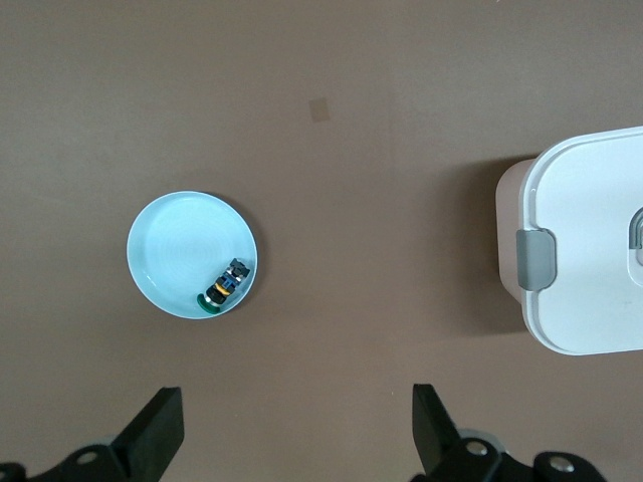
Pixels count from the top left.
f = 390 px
- check: width of the blue plate < 9.9 centimeters?
- no
